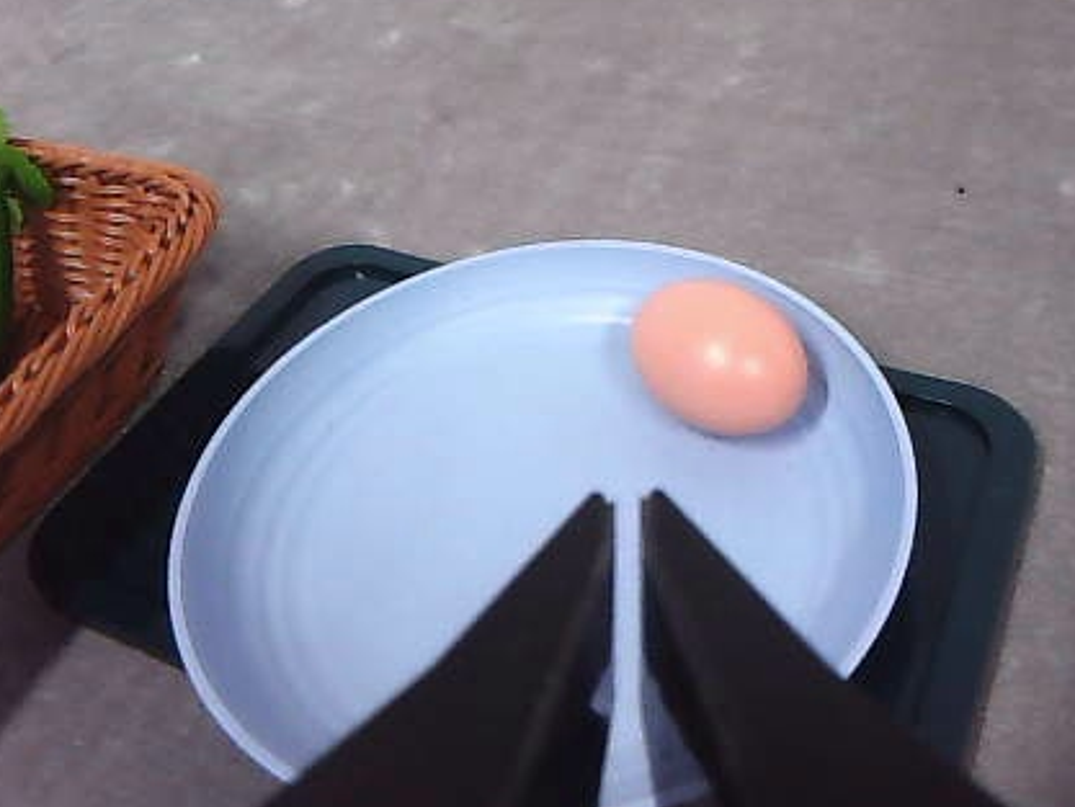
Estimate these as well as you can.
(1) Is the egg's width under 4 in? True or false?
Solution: true
